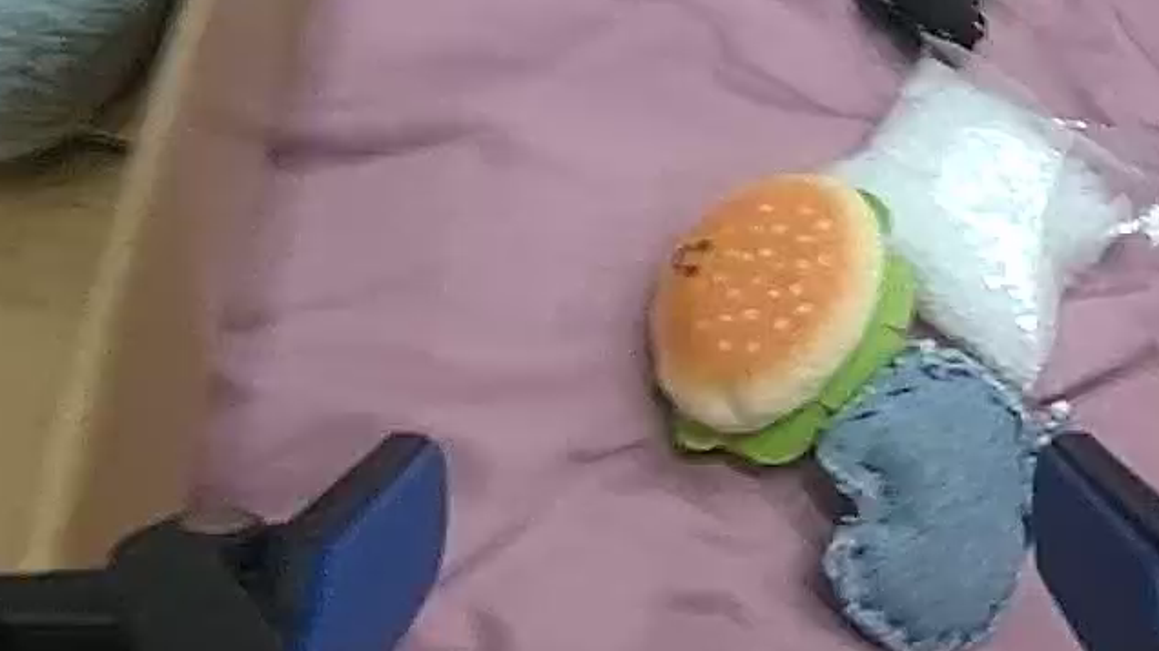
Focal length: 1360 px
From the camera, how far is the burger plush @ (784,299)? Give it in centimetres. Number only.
27.4
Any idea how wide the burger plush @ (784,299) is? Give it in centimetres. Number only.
6.2
